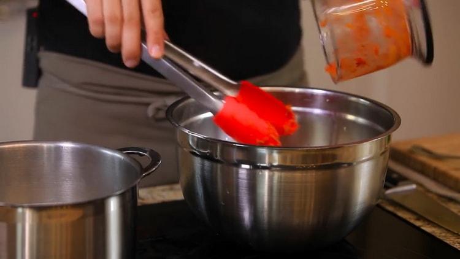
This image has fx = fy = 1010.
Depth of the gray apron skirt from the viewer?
1.50 metres or so.
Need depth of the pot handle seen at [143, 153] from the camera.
The pot handle seen at [143, 153] sits about 1.10 metres away.
